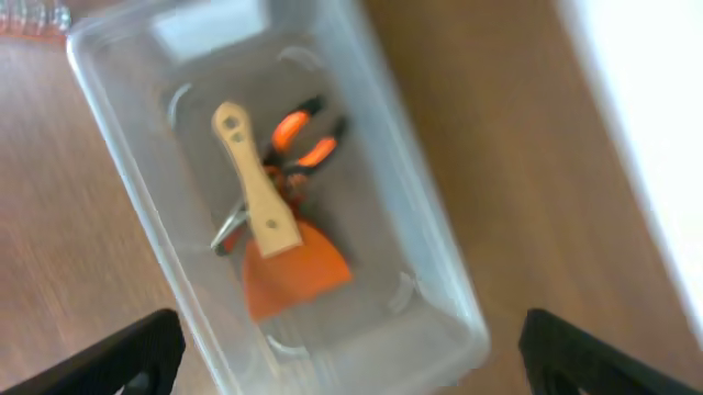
Looking at the image, how far left or right of the fingertips is the scraper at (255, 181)? Measure in millimeters. Answer: 82 millimeters left
Looking at the image, how far left or right of the fingertips is the pliers? Measure in millimeters. Answer: 58 millimeters left
Looking at the image, how far left or right of the fingertips is the container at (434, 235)? Measure in millimeters. Answer: 89 millimeters right
what's the forward distance to the pliers from the fingertips along the gripper's axis
Measure in millimeters. Answer: approx. 271 millimeters
How much more must the gripper move forward for its fingers to be level with the scraper? Measure in millimeters. Answer: approx. 216 millimeters
Let me know the depth of the container. Measure in millimeters. Answer: approx. 375 millimeters
